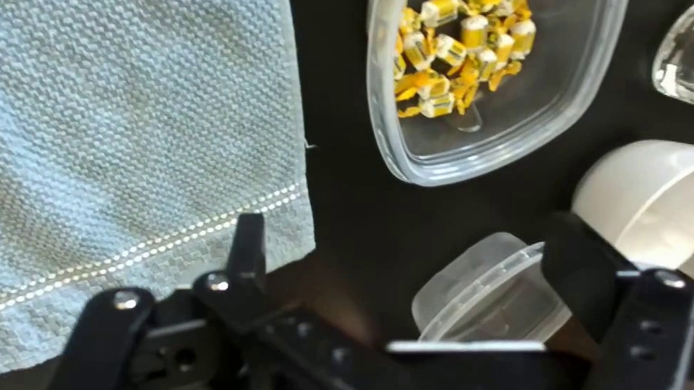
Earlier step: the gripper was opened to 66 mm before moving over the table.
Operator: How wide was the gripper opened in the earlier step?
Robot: The gripper was opened to 66 mm.
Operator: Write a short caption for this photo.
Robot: Gripper above a cloth and containers
Operator: Report the depth value at the tub at x=564, y=72. Answer in cm. Roughly is fine. Return JSON.
Robot: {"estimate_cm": 35}
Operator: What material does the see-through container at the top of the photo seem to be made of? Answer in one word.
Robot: Plastic
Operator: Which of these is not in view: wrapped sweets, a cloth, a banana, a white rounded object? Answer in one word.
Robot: Banana
Operator: Could you tell me how far apart point x=316, y=227 and the tub at x=564, y=72 really are, in cm? Roughly is fine. Return JSON.
Robot: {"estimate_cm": 20}
Operator: Checking: how far is the towel at x=81, y=115 from my camera right now, in cm? Roughly is fine. Return JSON.
Robot: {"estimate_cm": 26}
Operator: What's the camera depth reading for point x=231, y=15, in cm? Roughly is fine. Return JSON.
Robot: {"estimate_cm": 26}
